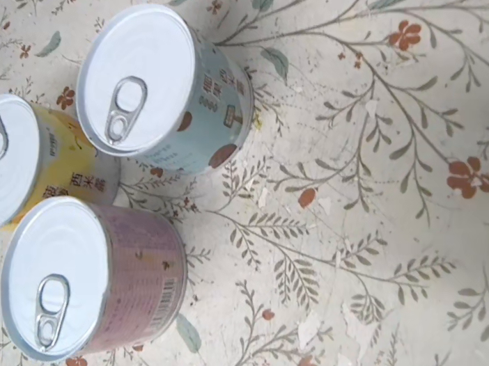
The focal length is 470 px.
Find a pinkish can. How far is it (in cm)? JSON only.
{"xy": [96, 262], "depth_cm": 22.2}
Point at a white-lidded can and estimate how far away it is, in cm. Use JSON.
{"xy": [161, 88], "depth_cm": 22.9}
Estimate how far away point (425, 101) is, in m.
0.23
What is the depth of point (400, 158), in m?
0.23
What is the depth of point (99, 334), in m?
0.22
